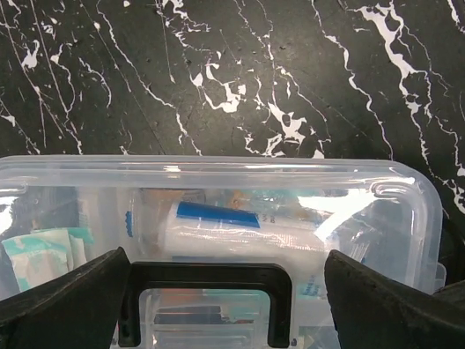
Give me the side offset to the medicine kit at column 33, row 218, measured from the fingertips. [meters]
left by 0.087

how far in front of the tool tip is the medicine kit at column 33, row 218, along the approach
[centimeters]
1.7

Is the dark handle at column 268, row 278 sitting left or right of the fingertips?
right

